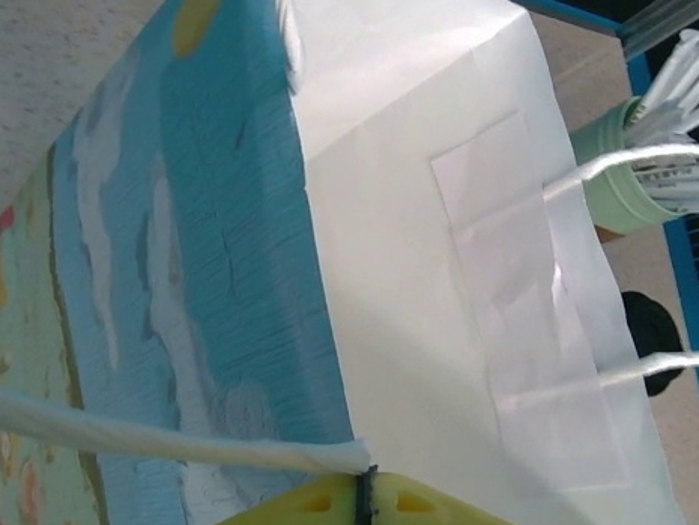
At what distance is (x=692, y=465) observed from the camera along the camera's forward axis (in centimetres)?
64.6

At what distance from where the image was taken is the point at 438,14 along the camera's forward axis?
0.639 feet

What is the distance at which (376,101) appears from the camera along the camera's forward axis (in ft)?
0.761

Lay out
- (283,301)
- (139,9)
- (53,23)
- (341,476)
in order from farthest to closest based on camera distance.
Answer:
(139,9) → (53,23) → (283,301) → (341,476)

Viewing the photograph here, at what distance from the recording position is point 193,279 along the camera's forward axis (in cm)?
13.7

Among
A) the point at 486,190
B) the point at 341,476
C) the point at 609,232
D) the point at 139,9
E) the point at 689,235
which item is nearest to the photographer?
the point at 341,476

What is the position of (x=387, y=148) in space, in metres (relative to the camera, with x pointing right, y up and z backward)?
(0.015, 0.046, -0.241)

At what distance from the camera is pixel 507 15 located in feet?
0.676

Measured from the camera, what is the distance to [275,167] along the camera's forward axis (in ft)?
0.372

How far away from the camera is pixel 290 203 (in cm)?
11.0

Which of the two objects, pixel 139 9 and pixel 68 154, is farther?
pixel 139 9

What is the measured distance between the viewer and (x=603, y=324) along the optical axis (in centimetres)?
19.2

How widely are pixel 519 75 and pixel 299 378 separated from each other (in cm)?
15.3

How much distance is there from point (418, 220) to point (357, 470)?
0.533 ft

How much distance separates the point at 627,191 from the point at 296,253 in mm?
429

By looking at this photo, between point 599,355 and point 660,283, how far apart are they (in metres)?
0.591

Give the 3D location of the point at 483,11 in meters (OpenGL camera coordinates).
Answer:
(0.045, 0.084, -0.200)

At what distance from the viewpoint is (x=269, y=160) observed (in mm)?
115

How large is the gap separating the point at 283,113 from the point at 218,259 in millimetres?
36

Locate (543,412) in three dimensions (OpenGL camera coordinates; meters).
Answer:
(0.068, -0.053, -0.203)

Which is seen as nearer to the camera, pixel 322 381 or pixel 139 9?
pixel 322 381

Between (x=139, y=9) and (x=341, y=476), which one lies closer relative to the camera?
(x=341, y=476)

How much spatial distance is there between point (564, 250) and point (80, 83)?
36.6cm
